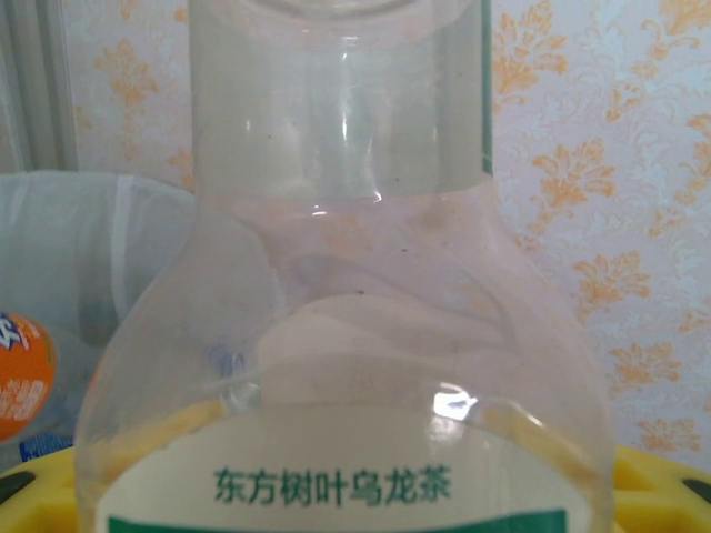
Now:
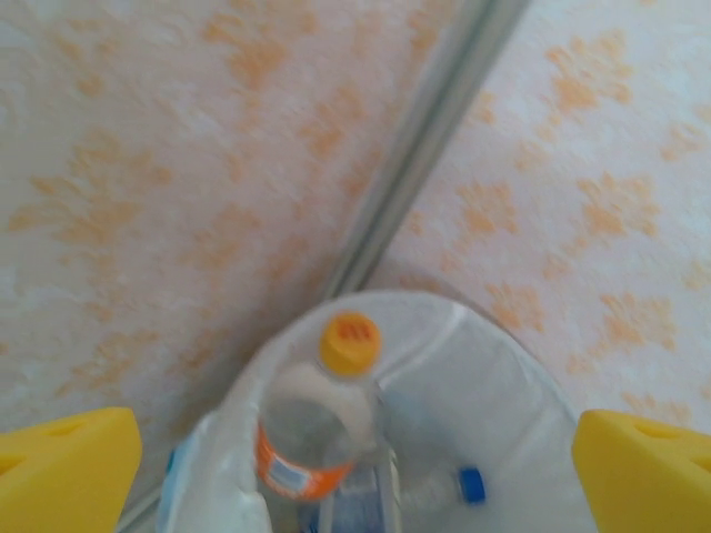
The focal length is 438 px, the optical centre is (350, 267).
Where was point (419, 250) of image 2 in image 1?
[100, 146]
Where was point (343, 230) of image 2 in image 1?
out of view
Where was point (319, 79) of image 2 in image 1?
out of view
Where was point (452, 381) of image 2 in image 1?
[158, 260]
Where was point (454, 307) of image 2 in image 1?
[120, 179]
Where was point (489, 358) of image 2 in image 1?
[176, 222]
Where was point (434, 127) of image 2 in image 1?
out of view
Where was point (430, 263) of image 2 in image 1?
[116, 157]
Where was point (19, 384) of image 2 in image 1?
out of view
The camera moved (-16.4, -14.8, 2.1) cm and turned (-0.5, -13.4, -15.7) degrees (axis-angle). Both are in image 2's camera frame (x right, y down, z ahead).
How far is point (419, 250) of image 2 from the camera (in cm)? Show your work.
In image 1: (100, 146)
Lens distortion: small
Corrected for the turn = (100, 146) rotated by (0.5, 13.4, 15.7) degrees = (258, 108)
Disparity in x = 258 - 419 = -161 px
Pixels from centre = 258 - 350 = -92 px
Depth = (focal length × move right - pixels from centre × move ahead) / disparity = (438 × (-16.4) - (-92) × 2.1) / (-161) = (-7183.2 - (-193.2)) / (-161) = -6990 / (-161) = 43.4 cm
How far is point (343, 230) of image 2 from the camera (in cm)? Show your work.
In image 1: out of view, so can't triangulate
Depth by eye ≈ 40.8 cm
